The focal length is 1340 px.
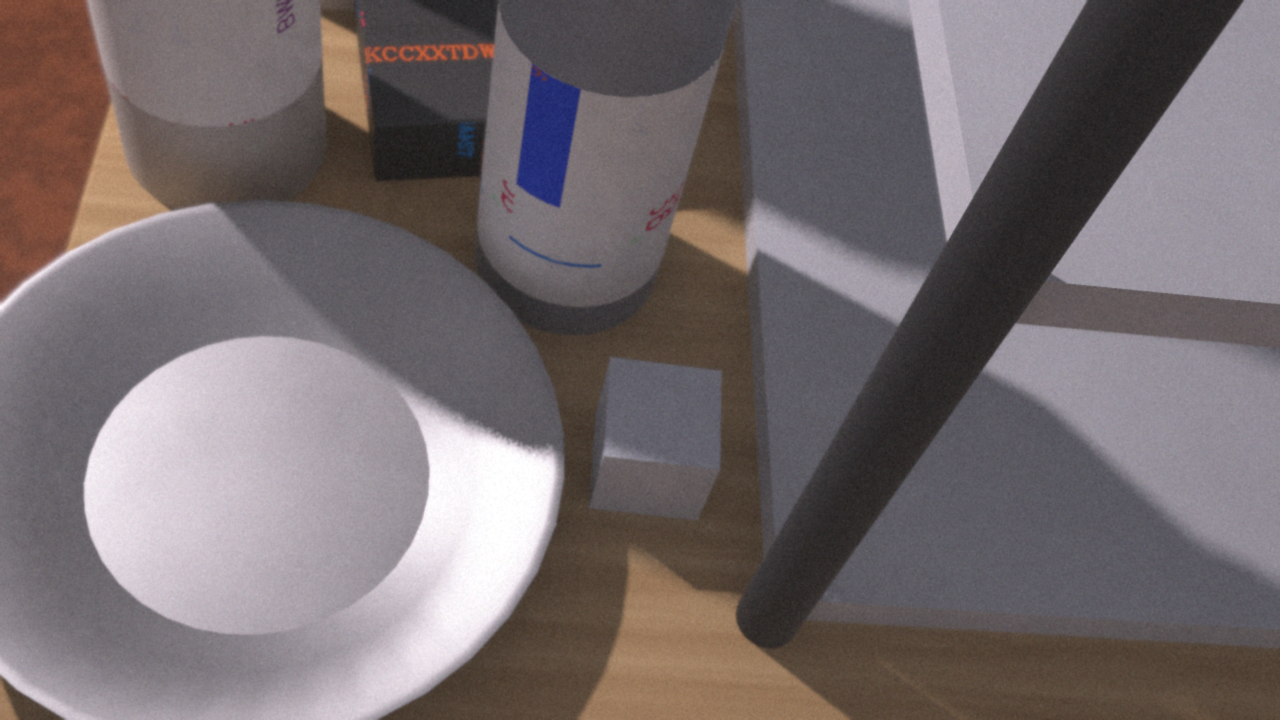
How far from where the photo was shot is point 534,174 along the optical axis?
34.1cm

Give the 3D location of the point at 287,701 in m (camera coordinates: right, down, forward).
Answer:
(-0.081, 0.079, 0.310)

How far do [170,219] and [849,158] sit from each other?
209 millimetres

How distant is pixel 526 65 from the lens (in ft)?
1.034

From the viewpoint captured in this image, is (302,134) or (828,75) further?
(828,75)

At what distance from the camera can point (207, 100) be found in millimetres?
356

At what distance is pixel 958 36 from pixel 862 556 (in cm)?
15.1

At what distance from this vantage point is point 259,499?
1.142ft

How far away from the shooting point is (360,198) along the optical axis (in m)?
0.410

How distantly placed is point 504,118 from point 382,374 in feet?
0.273

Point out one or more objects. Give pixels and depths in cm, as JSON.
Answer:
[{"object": "cube", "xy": [656, 439], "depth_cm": 34.7}]

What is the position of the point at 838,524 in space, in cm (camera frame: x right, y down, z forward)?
(4.3, 3.6, 29.1)

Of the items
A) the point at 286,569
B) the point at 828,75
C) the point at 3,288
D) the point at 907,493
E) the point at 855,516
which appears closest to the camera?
the point at 855,516

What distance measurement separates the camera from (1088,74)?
18.1 cm

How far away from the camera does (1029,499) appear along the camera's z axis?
1.232 ft

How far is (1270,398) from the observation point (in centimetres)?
40.9

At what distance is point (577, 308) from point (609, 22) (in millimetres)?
108

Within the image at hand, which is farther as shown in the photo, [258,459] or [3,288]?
[3,288]
